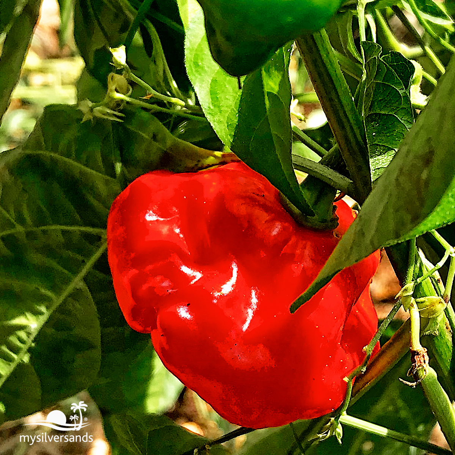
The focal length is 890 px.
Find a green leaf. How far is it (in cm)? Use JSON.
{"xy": [246, 107], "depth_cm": 14.3}
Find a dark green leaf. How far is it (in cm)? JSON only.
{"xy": [112, 143], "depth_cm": 18.8}
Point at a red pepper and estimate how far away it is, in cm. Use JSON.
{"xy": [238, 294], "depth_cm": 16.3}
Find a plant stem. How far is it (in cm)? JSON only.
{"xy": [338, 107], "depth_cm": 14.6}
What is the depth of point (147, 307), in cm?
16.7
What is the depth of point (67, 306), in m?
0.19
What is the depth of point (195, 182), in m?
0.17
